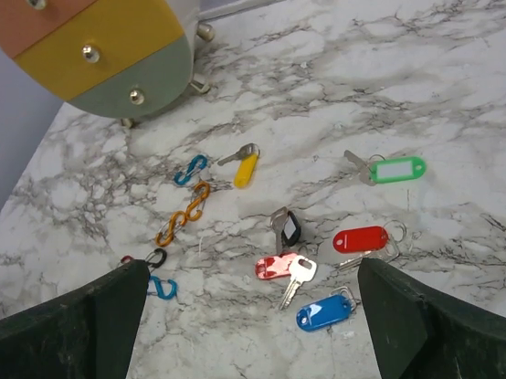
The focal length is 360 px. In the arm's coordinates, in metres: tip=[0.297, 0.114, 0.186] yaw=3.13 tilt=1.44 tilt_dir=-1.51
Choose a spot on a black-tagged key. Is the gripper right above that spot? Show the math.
Black-tagged key: at (290, 233)
Spot straight below the gripper: (361, 344)
Gap right in the image ≈ -0.047 m
Gap up in the image ≈ 0.102 m
Image right, in the arm's axes = (cos(yaw), sin(yaw)) = (cos(3.13), sin(3.13)) = (-1.000, 0.012)
Image up, in the arm's axes = (-sin(yaw), cos(yaw)) = (-0.012, -1.000)
Move = gap right × image right + gap up × image up = -0.047 × (-1.000, 0.012) + 0.102 × (-0.012, -1.000) = (0.046, -0.103) m
Target = tip + move = (0.297, 0.114) + (0.046, -0.103) = (0.343, 0.011) m
Length of the move = √(0.046² + (-0.103)²) = 0.113 m
Lined up (within 0.02 m)? 0.113 ≥ 0.02, so no
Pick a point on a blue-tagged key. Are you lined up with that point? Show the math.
Blue-tagged key: at (333, 310)
Spot straight below the gripper: (361, 344)
Gap right in the image ≈ -0.017 m
Gap up in the image ≈ 0.029 m
Image right, in the arm's axes = (cos(yaw), sin(yaw)) = (cos(3.13), sin(3.13)) = (-1.000, 0.012)
Image up, in the arm's axes = (-sin(yaw), cos(yaw)) = (-0.012, -1.000)
Move = gap right × image right + gap up × image up = -0.017 × (-1.000, 0.012) + 0.029 × (-0.012, -1.000) = (0.017, -0.029) m
Target = tip + move = (0.297, 0.114) + (0.017, -0.029) = (0.314, 0.085) m
Length of the move = √(0.017² + (-0.029)²) = 0.034 m
Lined up (within 0.02 m)? 0.034 ≥ 0.02, so no
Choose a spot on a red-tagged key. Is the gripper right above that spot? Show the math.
Red-tagged key: at (368, 237)
Spot straight below the gripper: (361, 344)
Gap right in the image ≈ 0.021 m
Gap up in the image ≈ 0.087 m
Image right, in the arm's axes = (cos(yaw), sin(yaw)) = (cos(3.13), sin(3.13)) = (-1.000, 0.012)
Image up, in the arm's axes = (-sin(yaw), cos(yaw)) = (-0.012, -1.000)
Move = gap right × image right + gap up × image up = 0.021 × (-1.000, 0.012) + 0.087 × (-0.012, -1.000) = (-0.022, -0.087) m
Target = tip + move = (0.297, 0.114) + (-0.022, -0.087) = (0.275, 0.027) m
Length of the move = √((-0.022)² + (-0.087)²) = 0.090 m
Lined up (within 0.02 m)? 0.090 ≥ 0.02, so no
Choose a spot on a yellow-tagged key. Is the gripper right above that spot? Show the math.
Yellow-tagged key: at (244, 173)
Spot straight below the gripper: (361, 344)
Gap right in the image ≈ -0.105 m
Gap up in the image ≈ 0.201 m
Image right, in the arm's axes = (cos(yaw), sin(yaw)) = (cos(3.13), sin(3.13)) = (-1.000, 0.012)
Image up, in the arm's axes = (-sin(yaw), cos(yaw)) = (-0.012, -1.000)
Move = gap right × image right + gap up × image up = -0.105 × (-1.000, 0.012) + 0.201 × (-0.012, -1.000) = (0.103, -0.202) m
Target = tip + move = (0.297, 0.114) + (0.103, -0.202) = (0.400, -0.088) m
Length of the move = √(0.103² + (-0.202)²) = 0.227 m
Lined up (within 0.02 m)? 0.227 ≥ 0.02, so no
